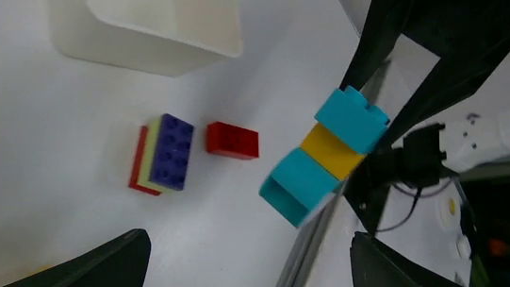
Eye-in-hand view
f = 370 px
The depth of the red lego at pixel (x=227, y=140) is 0.41 meters.
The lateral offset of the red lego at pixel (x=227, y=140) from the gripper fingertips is 0.03 meters left.
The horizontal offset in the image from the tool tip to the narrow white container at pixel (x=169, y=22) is 0.09 meters left.
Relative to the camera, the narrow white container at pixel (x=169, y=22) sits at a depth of 0.40 meters.
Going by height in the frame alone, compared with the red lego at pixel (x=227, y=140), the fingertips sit lower.
